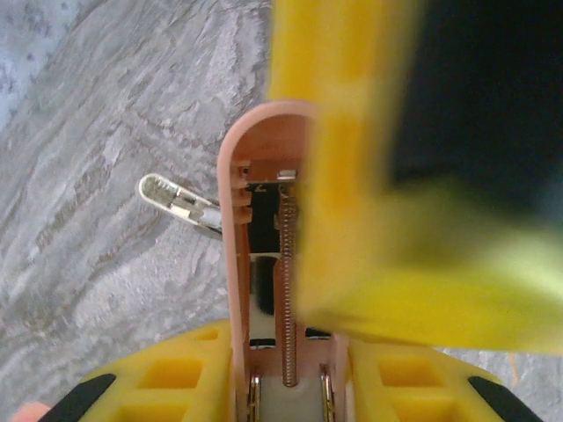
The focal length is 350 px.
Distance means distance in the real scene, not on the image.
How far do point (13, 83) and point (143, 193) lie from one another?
44.8 centimetres

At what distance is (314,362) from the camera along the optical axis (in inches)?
2.92

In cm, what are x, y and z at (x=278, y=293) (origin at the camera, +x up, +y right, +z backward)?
(-1.8, -0.2, -7.4)

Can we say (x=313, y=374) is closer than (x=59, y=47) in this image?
Yes

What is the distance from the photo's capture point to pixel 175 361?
0.070 m

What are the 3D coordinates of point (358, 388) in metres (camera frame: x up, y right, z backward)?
(-0.031, 0.013, -0.061)

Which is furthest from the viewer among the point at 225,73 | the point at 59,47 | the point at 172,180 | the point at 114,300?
the point at 59,47

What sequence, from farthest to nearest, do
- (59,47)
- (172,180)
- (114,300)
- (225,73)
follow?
(59,47), (225,73), (172,180), (114,300)

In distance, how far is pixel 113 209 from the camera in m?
0.359

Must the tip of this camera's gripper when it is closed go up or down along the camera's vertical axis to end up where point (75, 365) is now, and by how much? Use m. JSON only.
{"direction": "down", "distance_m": 0.098}

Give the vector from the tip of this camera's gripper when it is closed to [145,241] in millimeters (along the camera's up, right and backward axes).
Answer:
(7, -134, -234)

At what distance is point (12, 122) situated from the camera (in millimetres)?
504

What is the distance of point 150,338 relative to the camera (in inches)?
11.11

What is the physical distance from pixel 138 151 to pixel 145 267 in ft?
0.465

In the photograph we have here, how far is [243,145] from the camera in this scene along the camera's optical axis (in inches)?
2.37

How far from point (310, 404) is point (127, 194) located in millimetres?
340

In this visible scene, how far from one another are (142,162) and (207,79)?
12.0 centimetres

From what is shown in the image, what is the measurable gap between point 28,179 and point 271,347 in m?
0.485

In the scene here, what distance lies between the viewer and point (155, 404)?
5.7 cm

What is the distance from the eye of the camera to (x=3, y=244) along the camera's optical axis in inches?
15.54

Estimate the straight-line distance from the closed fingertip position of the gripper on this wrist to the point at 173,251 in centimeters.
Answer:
24.0

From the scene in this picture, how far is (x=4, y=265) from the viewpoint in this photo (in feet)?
1.241

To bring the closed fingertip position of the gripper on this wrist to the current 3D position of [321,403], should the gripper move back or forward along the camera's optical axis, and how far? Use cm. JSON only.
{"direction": "back", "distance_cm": 2.0}

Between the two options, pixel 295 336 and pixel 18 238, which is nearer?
pixel 295 336

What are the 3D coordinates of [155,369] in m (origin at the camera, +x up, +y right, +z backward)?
(-0.031, -0.026, -0.067)

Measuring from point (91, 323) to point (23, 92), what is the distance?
1.423 feet

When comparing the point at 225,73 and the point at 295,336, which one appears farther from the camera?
the point at 225,73
